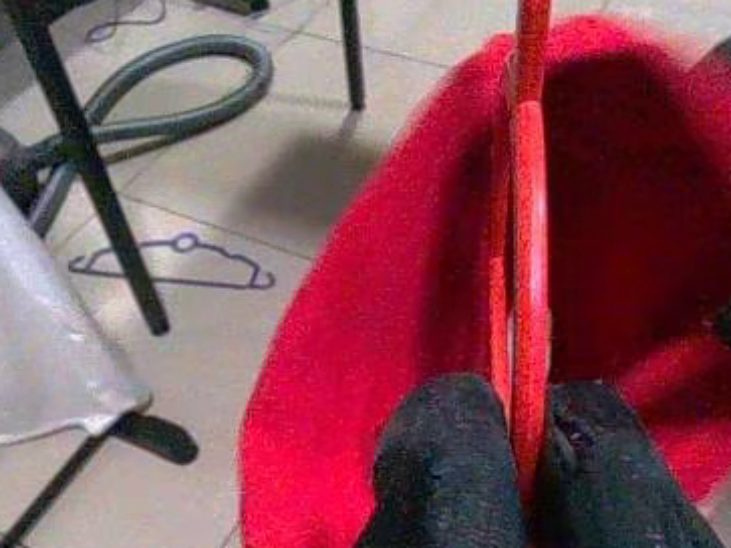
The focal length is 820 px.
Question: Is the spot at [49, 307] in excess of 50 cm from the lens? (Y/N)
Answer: Y

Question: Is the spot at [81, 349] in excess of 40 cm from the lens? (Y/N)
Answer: Y

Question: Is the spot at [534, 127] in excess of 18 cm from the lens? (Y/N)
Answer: N

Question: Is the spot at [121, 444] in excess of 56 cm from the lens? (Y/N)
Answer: Y

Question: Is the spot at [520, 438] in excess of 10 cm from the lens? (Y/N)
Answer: N

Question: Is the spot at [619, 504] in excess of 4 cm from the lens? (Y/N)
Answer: Y

